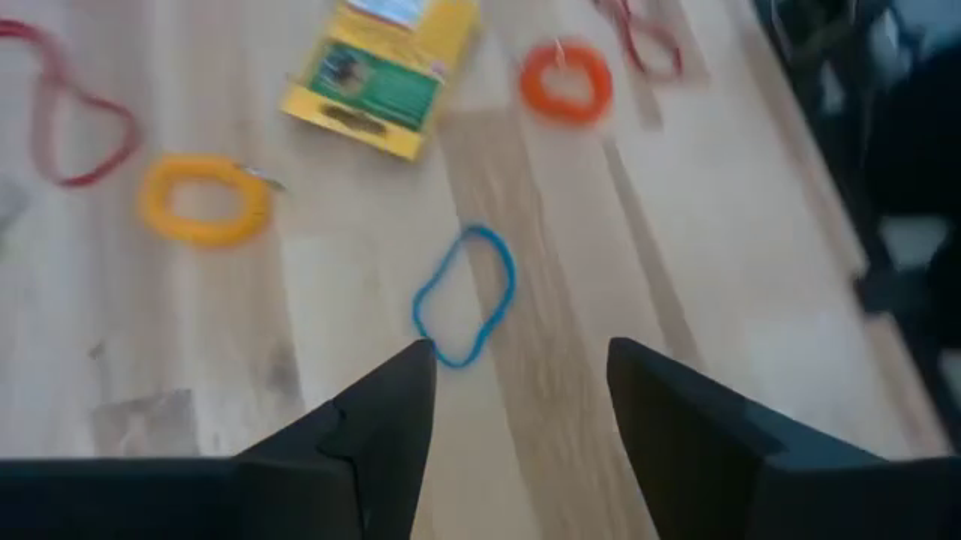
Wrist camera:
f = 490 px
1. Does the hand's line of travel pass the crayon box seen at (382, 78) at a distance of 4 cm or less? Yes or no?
no
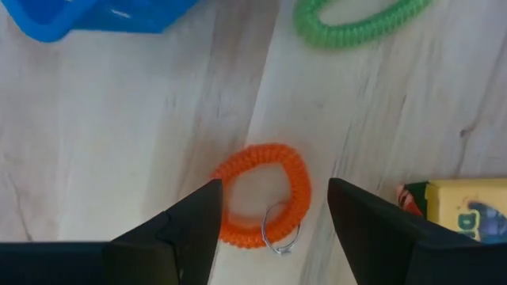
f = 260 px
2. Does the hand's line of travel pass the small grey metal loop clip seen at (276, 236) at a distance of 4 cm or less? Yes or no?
yes
